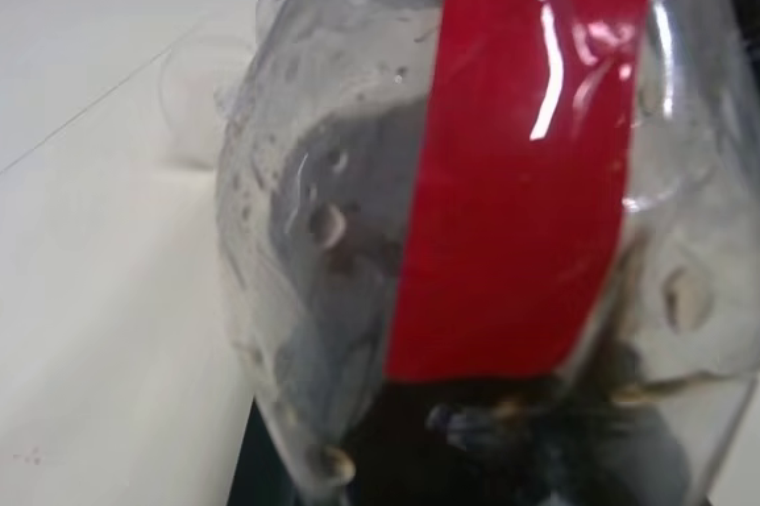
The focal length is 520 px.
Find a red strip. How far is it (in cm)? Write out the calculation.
Position in the image: (518, 211)
Opposite edges: (426, 122), (626, 152)
Span in the image = sqrt((626 - 426)**2 + (152 - 122)**2) = 202 px
Physical span ~ 3.5 cm
Distance = focal length * physical span / span in the image = 520 * 3.5 / 202 = 9.0 cm
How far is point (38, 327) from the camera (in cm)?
19.6
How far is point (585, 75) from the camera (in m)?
0.087
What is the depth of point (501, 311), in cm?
8.2
